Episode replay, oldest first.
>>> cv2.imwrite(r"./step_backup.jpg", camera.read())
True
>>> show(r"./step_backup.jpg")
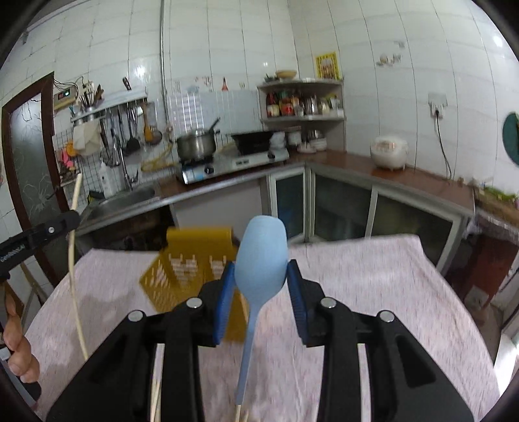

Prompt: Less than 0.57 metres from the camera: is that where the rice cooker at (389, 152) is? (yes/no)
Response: no

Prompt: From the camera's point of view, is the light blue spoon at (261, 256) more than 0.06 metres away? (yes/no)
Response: yes

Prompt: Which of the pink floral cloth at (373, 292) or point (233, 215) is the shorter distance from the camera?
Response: the pink floral cloth at (373, 292)

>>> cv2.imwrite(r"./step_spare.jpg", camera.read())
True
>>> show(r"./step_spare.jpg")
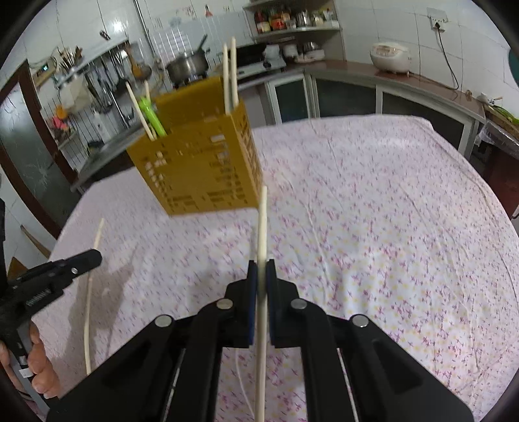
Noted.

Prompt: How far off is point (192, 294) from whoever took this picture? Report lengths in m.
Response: 0.198 metres

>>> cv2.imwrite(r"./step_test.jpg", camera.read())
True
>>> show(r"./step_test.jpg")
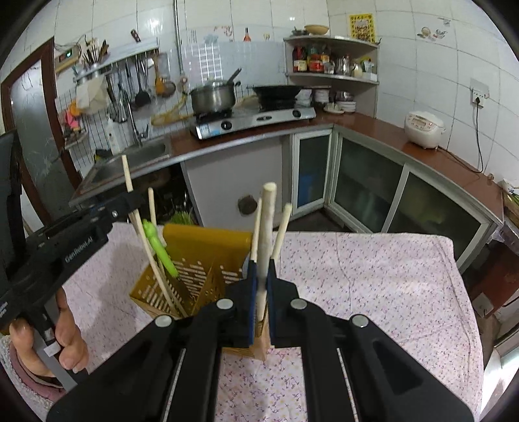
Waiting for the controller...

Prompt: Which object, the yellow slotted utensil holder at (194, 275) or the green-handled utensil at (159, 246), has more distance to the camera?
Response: the yellow slotted utensil holder

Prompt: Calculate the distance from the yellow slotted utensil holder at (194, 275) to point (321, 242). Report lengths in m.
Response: 0.250 metres

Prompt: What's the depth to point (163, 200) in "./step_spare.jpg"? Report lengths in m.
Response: 0.273 metres

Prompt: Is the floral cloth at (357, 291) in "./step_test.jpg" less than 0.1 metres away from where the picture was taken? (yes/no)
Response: no

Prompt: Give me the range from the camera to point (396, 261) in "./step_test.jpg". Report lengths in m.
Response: 0.321 metres

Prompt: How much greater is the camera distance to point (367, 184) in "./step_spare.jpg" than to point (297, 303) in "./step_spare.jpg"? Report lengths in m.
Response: 0.173 metres

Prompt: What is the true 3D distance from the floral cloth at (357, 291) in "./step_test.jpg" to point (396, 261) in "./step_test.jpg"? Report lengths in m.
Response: 0.117 metres

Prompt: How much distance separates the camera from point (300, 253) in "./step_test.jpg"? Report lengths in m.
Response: 0.365 metres

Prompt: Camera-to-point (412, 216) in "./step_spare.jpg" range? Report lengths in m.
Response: 0.197 metres

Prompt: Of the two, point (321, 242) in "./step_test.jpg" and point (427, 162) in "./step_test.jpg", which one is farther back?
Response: point (427, 162) in "./step_test.jpg"

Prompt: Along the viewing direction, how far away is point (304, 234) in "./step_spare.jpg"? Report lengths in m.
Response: 0.222 metres

